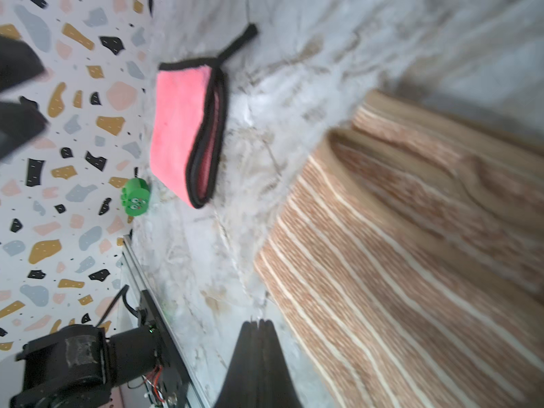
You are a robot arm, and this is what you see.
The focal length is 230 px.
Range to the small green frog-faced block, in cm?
Looks like 41.0 centimeters.
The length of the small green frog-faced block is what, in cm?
I'd put the small green frog-faced block at 6.8 centimeters.
